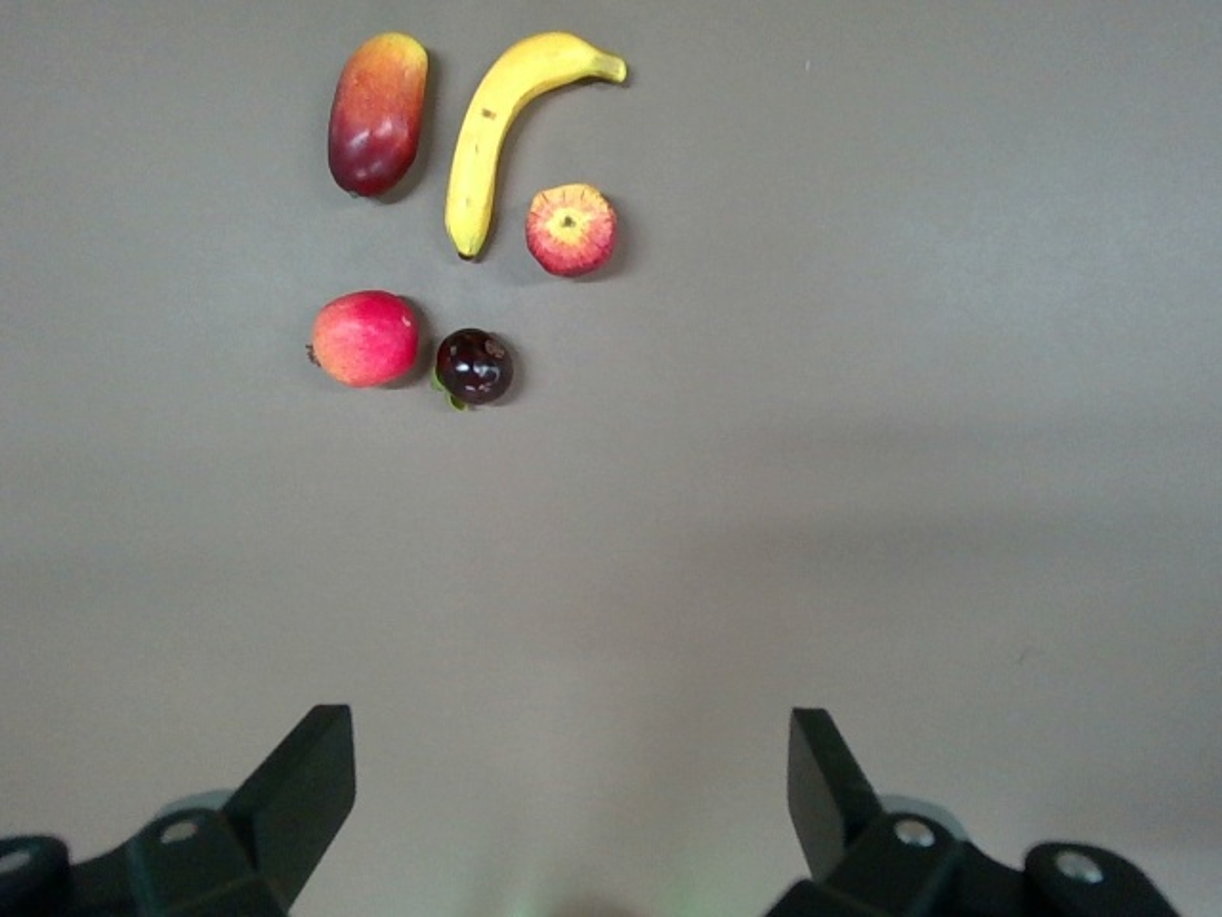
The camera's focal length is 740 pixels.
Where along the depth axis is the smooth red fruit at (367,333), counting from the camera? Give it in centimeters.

55.4 cm or so.

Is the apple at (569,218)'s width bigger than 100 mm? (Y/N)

N.

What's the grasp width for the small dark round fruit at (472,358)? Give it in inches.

Around 2.3 in across.

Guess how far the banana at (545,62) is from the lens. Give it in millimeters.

Around 552 mm.

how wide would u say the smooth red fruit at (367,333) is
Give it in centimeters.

The smooth red fruit at (367,333): about 7.8 cm.

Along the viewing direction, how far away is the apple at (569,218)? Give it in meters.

Maybe 0.540 m.

